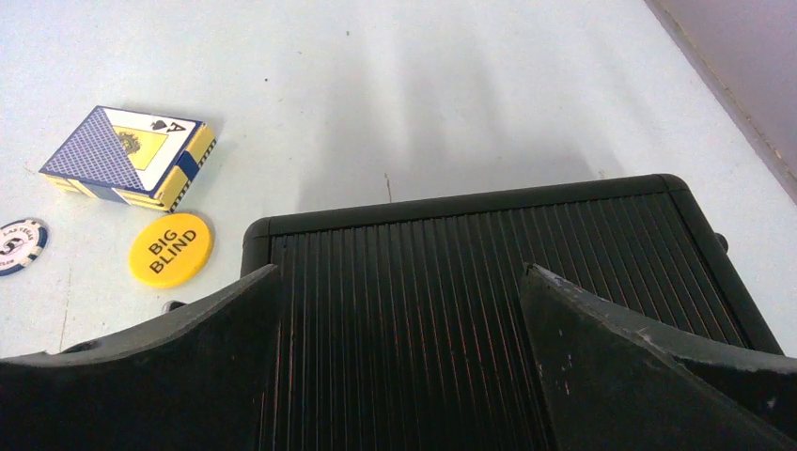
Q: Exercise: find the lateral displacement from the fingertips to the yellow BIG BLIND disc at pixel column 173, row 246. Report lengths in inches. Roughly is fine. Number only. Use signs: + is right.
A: -6
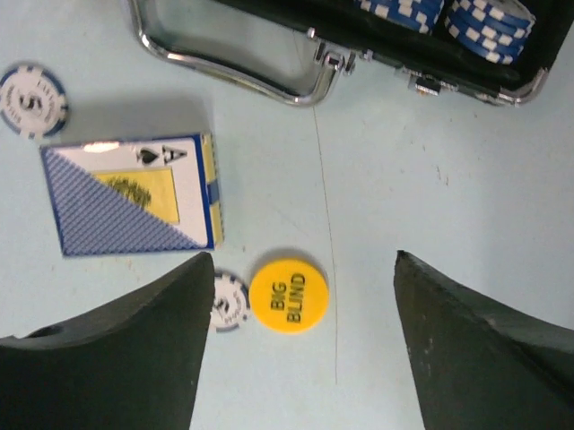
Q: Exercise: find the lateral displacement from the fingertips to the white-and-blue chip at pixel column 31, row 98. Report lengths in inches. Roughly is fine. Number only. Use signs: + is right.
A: -6
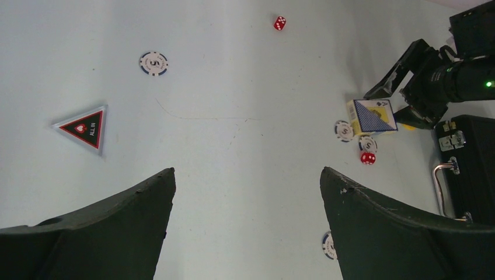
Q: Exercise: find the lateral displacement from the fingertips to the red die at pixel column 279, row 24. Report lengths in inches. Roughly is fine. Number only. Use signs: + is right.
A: 2
